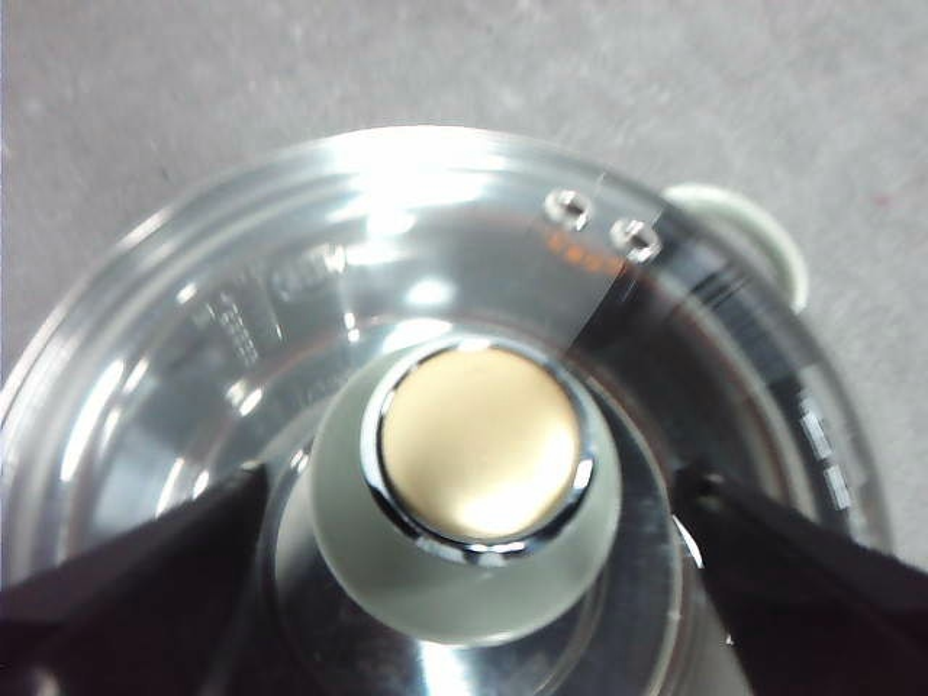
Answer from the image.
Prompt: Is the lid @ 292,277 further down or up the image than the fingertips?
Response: Up

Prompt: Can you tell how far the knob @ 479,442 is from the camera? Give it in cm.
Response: ~12.7 cm

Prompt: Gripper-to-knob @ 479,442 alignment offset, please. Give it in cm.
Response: Right: 0.1 cm and up: 1.0 cm

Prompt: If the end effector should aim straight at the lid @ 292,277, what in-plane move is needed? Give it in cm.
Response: Left: 5.9 cm and up: 1.9 cm

